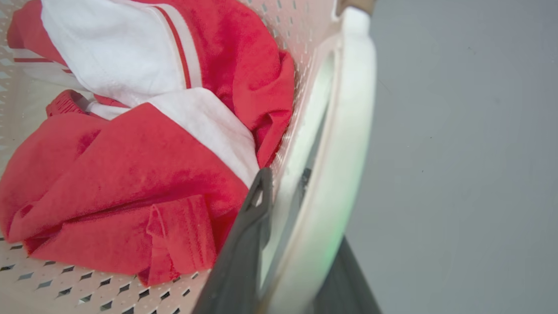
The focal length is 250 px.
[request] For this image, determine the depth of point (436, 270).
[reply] About 42.4 centimeters from the camera.
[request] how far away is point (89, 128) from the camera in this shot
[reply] Depth: 17.5 centimeters.
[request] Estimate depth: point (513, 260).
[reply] About 41.8 centimeters from the camera.
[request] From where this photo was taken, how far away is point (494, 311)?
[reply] It's roughly 41.6 centimeters from the lens.
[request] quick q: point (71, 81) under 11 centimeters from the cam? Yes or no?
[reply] No.
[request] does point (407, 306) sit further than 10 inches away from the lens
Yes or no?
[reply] Yes.
